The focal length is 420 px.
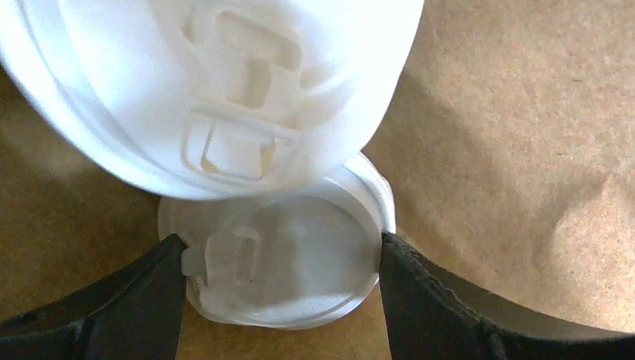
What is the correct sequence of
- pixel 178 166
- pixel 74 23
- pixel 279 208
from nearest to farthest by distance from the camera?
pixel 74 23
pixel 178 166
pixel 279 208

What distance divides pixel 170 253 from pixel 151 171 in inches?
1.34

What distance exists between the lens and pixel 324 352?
0.545 feet

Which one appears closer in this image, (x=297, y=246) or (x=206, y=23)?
(x=206, y=23)

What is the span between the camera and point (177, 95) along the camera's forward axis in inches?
3.46

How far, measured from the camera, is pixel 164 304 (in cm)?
10.8

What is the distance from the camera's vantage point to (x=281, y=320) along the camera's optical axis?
0.468 ft

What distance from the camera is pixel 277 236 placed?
13.1cm

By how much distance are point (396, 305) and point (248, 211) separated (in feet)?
0.171

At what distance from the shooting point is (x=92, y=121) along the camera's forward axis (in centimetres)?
8.3

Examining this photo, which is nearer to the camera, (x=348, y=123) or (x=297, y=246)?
(x=348, y=123)

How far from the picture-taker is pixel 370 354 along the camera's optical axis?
16.7 cm

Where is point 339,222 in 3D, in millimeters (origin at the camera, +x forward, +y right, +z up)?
(133, 7, -14)

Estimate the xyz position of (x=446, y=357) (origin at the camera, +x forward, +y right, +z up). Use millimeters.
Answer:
(84, 26, -36)

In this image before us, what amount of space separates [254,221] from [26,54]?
0.074m

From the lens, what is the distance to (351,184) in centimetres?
13.2

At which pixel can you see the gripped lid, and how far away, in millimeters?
[282,266], 134 millimeters

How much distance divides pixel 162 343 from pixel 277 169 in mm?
55
